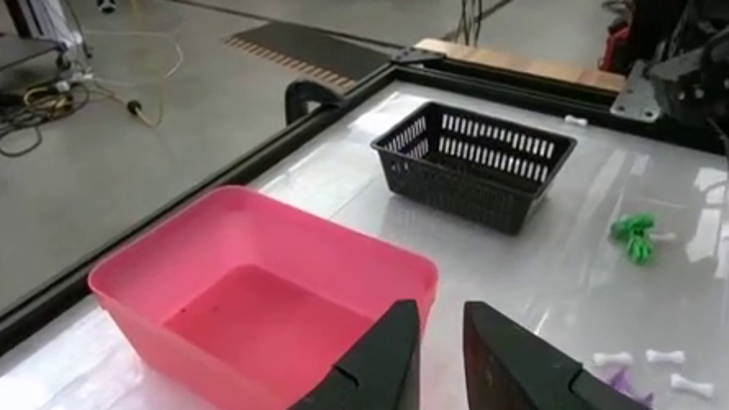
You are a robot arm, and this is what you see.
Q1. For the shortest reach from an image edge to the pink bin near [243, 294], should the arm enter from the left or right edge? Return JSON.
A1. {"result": "left"}

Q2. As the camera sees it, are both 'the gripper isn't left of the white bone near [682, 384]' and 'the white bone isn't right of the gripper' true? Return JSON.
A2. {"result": "no"}

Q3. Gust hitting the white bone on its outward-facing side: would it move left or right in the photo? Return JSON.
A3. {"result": "left"}

